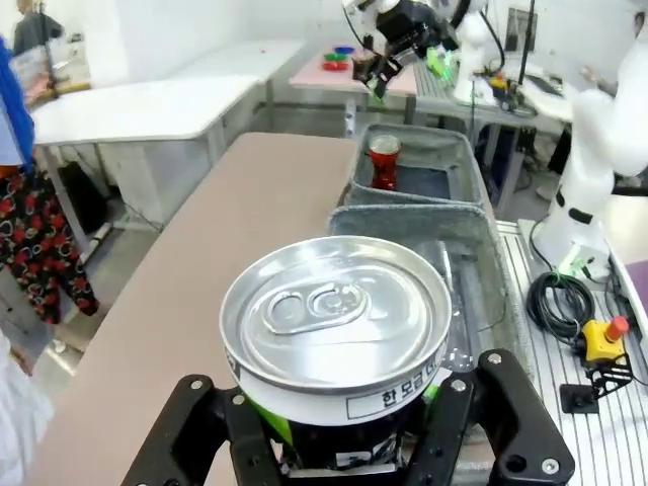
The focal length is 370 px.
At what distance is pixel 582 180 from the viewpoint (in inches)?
23.33

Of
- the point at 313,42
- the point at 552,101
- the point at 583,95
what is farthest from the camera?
the point at 313,42

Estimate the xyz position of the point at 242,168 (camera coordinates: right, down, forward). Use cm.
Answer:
(-17.8, -17.5, 77.0)

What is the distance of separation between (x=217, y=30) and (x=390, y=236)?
2.398 metres

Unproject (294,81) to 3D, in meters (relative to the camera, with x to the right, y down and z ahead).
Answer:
(-0.145, -0.792, 1.610)

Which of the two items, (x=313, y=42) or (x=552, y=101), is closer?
(x=552, y=101)

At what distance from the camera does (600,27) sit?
1.979 m

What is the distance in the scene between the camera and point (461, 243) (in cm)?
51.0

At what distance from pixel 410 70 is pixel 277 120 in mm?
1452

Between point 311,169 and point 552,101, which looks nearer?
point 311,169

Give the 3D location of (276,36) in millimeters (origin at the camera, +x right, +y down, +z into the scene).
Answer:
(-408, -1809, 2757)

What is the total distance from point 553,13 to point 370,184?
2802mm

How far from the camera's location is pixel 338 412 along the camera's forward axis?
0.086 meters

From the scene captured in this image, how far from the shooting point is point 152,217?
1.925 meters

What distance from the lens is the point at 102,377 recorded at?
0.396m

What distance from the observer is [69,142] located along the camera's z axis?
3.224ft

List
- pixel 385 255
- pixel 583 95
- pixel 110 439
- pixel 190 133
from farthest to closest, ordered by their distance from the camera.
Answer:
pixel 190 133
pixel 583 95
pixel 110 439
pixel 385 255

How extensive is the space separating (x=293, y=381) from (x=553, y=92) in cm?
214.9

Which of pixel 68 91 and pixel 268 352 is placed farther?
pixel 68 91

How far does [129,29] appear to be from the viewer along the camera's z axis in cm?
138.5

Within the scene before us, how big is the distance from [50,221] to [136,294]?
2.968 ft

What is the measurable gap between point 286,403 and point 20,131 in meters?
1.269

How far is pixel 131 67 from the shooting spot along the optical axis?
1.491m
